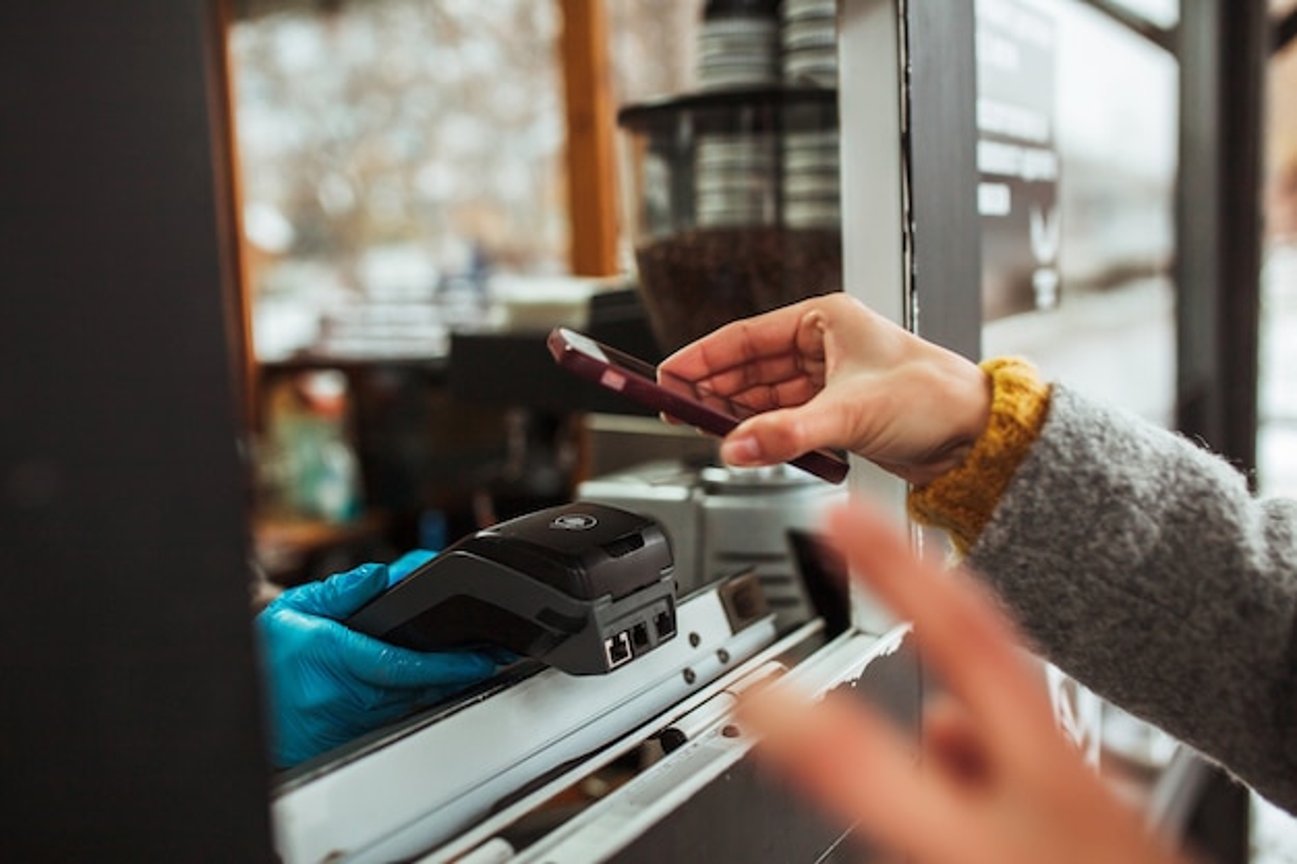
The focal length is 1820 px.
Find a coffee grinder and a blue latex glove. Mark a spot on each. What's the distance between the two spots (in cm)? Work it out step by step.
Coffee grinder: pixel (715, 274), depth: about 126.2 cm
Blue latex glove: pixel (347, 666), depth: about 88.6 cm
Gap across the image: about 29.5 cm
Depth gap = 126.2 - 88.6 = 37.6 cm
Total distance = sqrt(gap across the image^2 + depth gap^2) = sqrt(29.5^2 + 37.6^2) = 47.8 cm
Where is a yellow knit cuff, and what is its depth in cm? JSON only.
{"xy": [987, 456], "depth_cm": 88.7}
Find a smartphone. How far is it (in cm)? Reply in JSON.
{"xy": [670, 394], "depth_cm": 84.7}
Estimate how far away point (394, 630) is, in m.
0.893
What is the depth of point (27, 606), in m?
0.630
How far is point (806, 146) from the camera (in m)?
1.231
